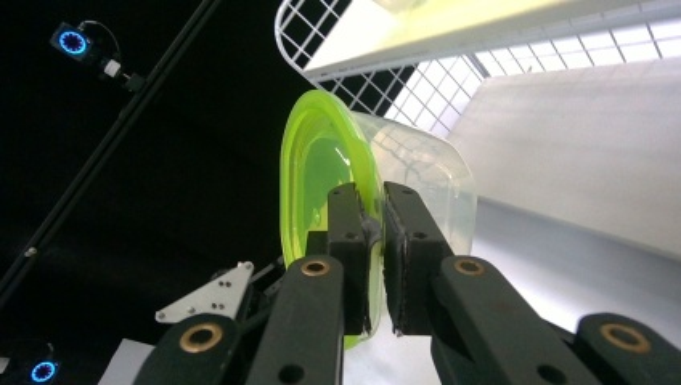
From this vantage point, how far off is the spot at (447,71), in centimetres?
about 47.7 centimetres
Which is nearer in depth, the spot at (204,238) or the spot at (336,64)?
the spot at (336,64)
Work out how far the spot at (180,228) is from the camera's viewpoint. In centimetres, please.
about 114.8 centimetres
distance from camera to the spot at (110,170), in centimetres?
about 101.5 centimetres
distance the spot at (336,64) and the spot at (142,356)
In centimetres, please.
about 133.5 centimetres
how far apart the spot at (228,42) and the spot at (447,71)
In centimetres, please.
about 81.3 centimetres
